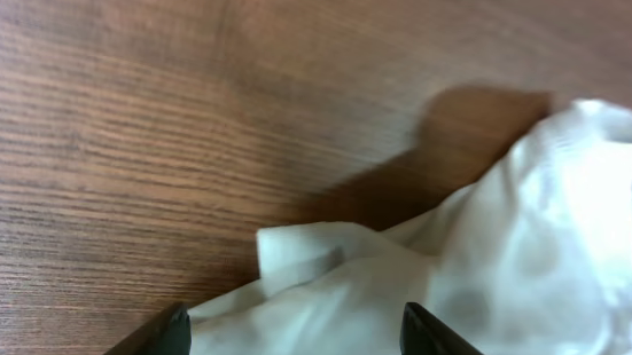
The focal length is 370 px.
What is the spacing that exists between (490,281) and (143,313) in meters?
0.149

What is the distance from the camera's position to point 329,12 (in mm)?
132

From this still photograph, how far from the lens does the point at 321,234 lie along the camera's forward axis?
0.482 ft

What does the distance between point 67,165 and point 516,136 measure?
184 millimetres

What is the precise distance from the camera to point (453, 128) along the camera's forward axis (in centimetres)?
16.3

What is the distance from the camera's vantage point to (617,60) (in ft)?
0.632

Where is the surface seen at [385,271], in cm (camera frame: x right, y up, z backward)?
(2.9, -4.0, -15.6)

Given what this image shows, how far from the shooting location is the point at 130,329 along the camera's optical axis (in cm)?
12.8

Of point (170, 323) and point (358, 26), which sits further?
point (358, 26)

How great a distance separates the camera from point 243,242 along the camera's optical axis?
0.137 meters

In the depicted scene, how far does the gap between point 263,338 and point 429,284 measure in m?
0.075

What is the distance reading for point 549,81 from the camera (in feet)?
0.587

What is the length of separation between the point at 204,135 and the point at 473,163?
118 millimetres

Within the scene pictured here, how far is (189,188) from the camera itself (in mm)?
126

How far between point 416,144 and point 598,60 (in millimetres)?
109

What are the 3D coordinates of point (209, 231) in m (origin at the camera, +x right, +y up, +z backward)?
(-0.038, -0.020, -0.132)

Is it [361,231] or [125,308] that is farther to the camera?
[361,231]

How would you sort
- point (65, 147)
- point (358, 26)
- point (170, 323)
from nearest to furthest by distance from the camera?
point (170, 323)
point (65, 147)
point (358, 26)

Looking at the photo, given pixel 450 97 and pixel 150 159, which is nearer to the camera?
pixel 150 159

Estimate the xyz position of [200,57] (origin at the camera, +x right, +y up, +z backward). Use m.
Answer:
(-0.037, 0.038, -0.119)

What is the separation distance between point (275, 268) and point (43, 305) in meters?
0.079

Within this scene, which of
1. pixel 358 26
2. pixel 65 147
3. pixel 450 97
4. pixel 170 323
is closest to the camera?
pixel 170 323

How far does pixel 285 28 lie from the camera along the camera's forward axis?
12.7 centimetres
